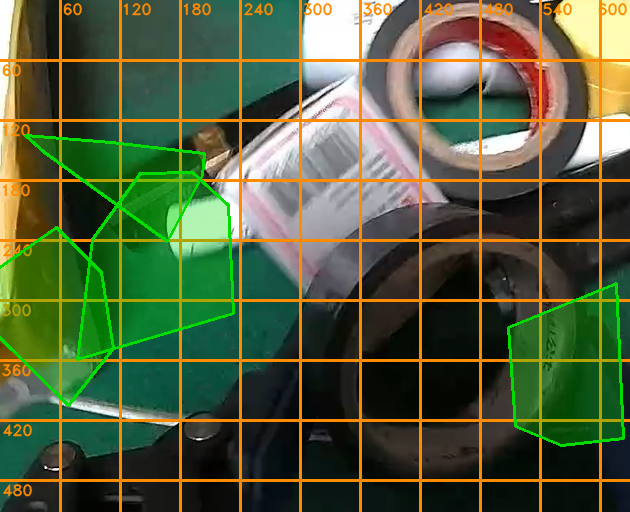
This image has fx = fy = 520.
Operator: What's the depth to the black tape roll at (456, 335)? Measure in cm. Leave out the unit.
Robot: 12.6
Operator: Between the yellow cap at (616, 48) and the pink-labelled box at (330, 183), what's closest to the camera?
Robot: pink-labelled box
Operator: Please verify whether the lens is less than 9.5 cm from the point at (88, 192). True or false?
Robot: false
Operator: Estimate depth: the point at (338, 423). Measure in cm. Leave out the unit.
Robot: 9.4
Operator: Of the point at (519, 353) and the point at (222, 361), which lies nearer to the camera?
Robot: point at (519, 353)
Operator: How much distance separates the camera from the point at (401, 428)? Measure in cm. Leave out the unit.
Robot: 10.7
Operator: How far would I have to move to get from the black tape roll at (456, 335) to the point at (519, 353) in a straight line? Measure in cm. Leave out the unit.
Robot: 1.8
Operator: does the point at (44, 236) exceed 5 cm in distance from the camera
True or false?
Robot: true
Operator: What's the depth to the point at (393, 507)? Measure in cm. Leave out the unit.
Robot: 11.2
